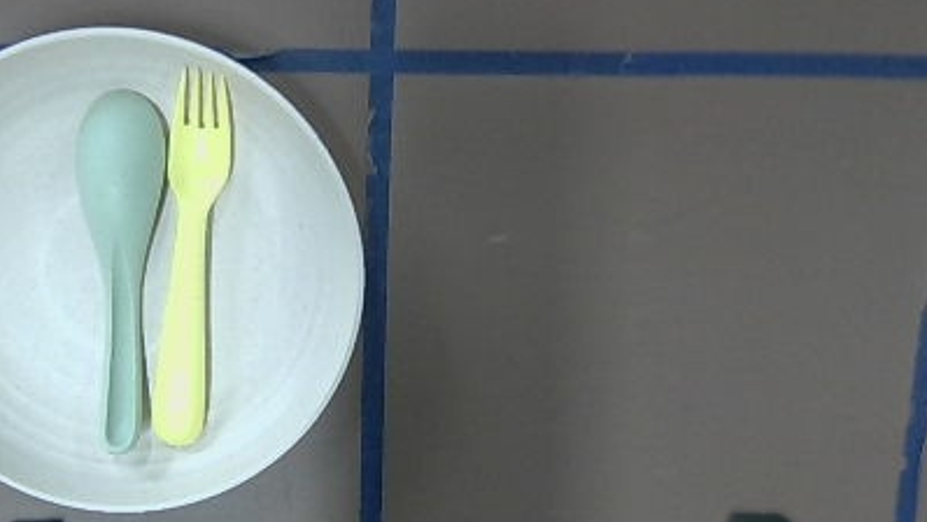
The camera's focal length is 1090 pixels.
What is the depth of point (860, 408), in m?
0.475
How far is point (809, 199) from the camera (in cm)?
45.5
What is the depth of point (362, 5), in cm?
43.8
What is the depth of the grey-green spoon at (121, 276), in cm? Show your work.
Real size ≈ 15.1 cm
Endpoints: (121, 89), (121, 450)
Size in the image = 450 - 89 = 361 px
Distance from the camera = focal length * real size / size in the image = 1090 * 15.1 / 361 = 45.6 cm
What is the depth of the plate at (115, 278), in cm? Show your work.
Real size ≈ 19.7 cm
Endpoints: (115, 29), (115, 511)
Size in the image = 511 - 29 = 482 px
Distance from the camera = focal length * real size / size in the image = 1090 * 19.7 / 482 = 44.5 cm
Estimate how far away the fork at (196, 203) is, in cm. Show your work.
Real size ≈ 15.4 cm
Endpoints: (180, 444), (205, 72)
Size in the image = sqrt((205 - 180)^2 + (444 - 72)^2) = 373 px
Distance from the camera = focal length * real size / size in the image = 1090 * 15.4 / 373 = 45.0 cm
